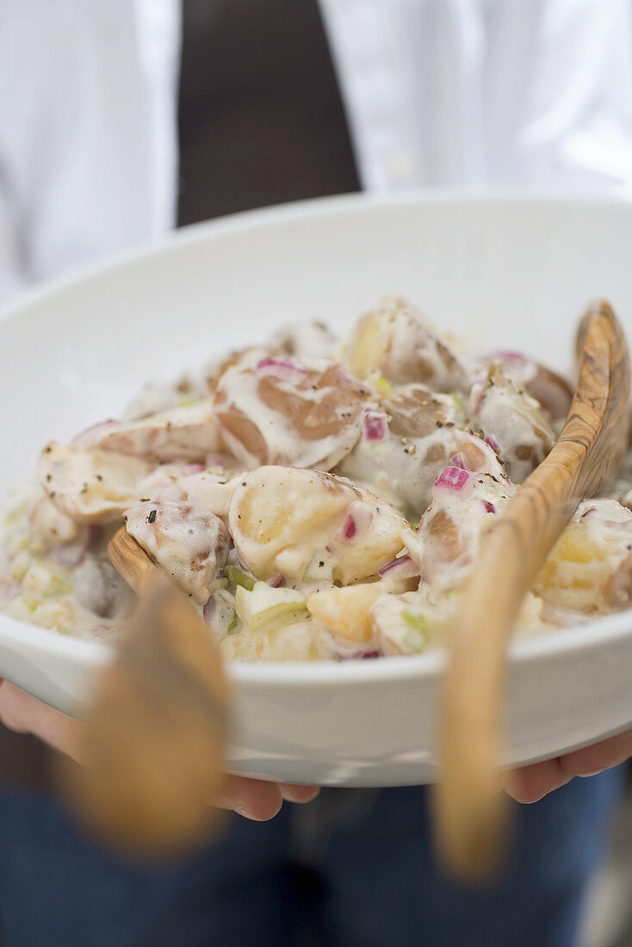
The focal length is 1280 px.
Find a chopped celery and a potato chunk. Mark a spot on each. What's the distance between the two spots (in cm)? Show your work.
Chopped celery: pixel (268, 605), depth ≈ 34.7 cm
Potato chunk: pixel (312, 527), depth ≈ 35.8 cm
Offset in the image plane ≈ 2.4 cm
Depth offset = 35.8 − 34.7 = 1.1 cm
Total distance = √(offset in the image plane² + depth offset²) = √(2.4² + 1.1²) = 2.6 cm
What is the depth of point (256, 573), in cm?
36.1
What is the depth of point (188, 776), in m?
0.268
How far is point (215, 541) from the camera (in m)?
0.365
